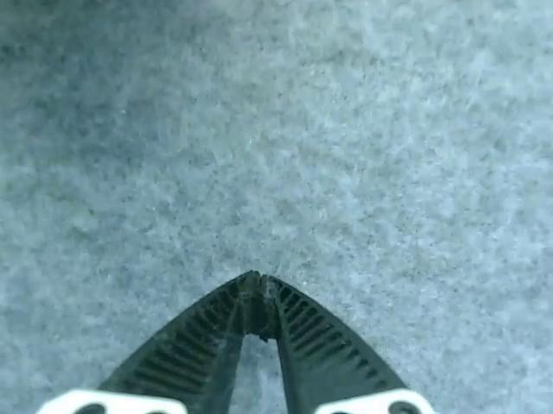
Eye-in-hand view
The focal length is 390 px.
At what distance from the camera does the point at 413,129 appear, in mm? 147 millimetres
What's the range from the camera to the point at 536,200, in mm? 144 millimetres
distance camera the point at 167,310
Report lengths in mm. 135 millimetres
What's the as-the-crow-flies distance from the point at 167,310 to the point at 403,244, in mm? 87 millimetres
